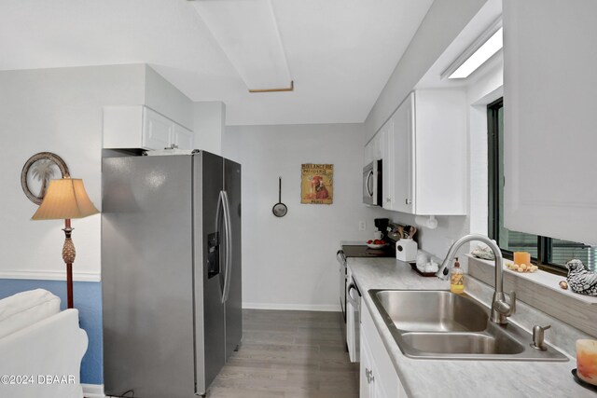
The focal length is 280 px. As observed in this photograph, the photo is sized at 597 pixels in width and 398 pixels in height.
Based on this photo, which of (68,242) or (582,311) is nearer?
(582,311)

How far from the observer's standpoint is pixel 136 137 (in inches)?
85.7

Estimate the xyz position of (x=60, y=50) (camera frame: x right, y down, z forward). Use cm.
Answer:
(-169, -105, 198)

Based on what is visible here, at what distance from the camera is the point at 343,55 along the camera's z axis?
2012 millimetres

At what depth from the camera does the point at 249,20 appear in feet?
4.96

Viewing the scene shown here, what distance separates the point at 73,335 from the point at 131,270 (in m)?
0.50

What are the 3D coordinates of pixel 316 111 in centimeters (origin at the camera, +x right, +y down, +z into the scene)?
(22, -104, 331)

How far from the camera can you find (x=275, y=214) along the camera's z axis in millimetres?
3828

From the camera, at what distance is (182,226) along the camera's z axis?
1.96 meters

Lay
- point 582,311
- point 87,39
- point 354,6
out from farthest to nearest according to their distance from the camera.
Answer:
point 87,39 > point 354,6 > point 582,311

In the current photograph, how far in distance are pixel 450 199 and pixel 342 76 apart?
135 centimetres

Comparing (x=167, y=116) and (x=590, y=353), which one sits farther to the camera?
(x=167, y=116)

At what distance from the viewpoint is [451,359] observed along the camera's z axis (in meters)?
0.94

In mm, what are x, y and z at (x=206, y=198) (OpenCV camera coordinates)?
(-668, -7, 2023)

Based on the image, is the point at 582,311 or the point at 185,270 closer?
the point at 582,311

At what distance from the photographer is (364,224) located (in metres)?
3.77

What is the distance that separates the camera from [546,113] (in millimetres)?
603

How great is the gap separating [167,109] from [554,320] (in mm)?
2893

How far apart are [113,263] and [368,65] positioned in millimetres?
2432

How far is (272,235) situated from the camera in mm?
3855

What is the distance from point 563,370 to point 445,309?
2.39ft

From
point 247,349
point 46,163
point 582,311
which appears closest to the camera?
point 582,311

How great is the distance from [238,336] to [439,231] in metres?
2.05
